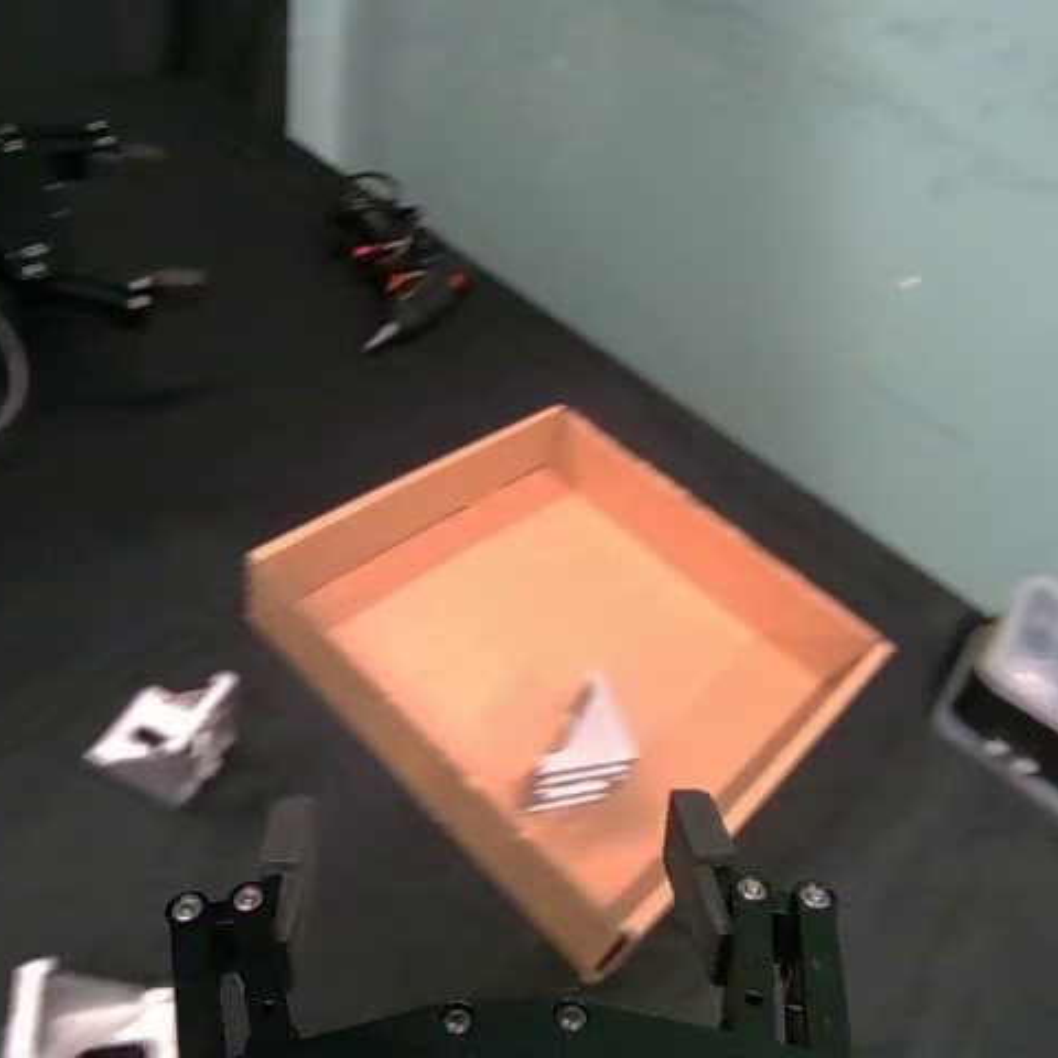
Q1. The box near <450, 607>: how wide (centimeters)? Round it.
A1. 20

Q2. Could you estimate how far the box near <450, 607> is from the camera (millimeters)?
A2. 401

